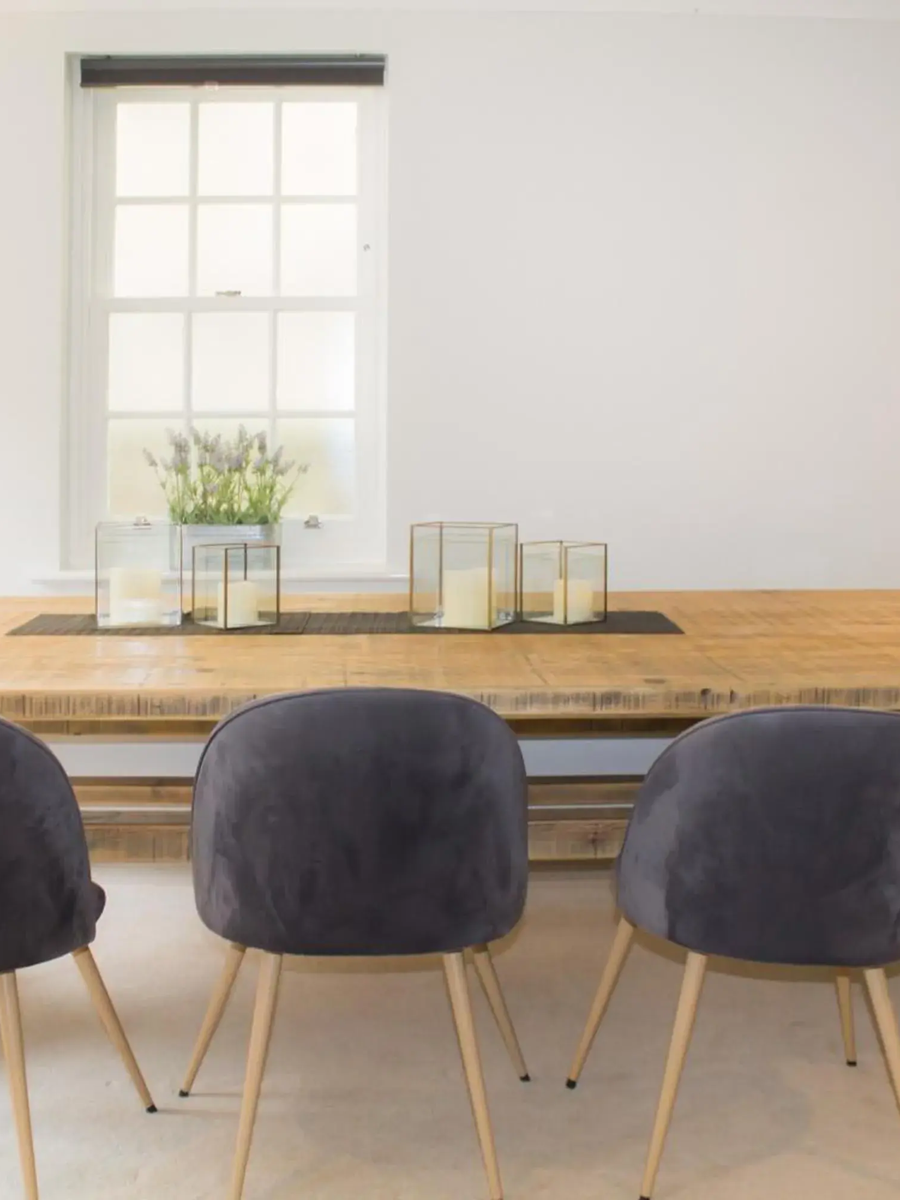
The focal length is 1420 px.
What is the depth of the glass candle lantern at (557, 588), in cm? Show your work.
Opposite edges: (519, 582), (607, 582)
Actual size: about 19.0 cm
Size in the image = 607 - 519 = 88 px
Depth = focal length * actual size / size in the image = 1420 * 19.0 / 88 = 306.6 cm
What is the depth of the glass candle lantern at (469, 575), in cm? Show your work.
Opposite edges: (408, 575), (517, 575)
Actual size: about 23.1 cm
Size in the image = 517 - 408 = 109 px
Depth = focal length * actual size / size in the image = 1420 * 23.1 / 109 = 300.9 cm
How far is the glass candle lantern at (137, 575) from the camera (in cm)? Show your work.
Opposite edges: (137, 521), (137, 628)
Actual size: about 22.9 cm
Size in the image = 628 - 521 = 107 px
Depth = focal length * actual size / size in the image = 1420 * 22.9 / 107 = 303.9 cm
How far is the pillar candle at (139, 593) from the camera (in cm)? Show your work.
Opposite edges: (134, 567), (134, 625)
Actual size: about 12.3 cm
Size in the image = 625 - 567 = 58 px
Depth = focal length * actual size / size in the image = 1420 * 12.3 / 58 = 301.1 cm
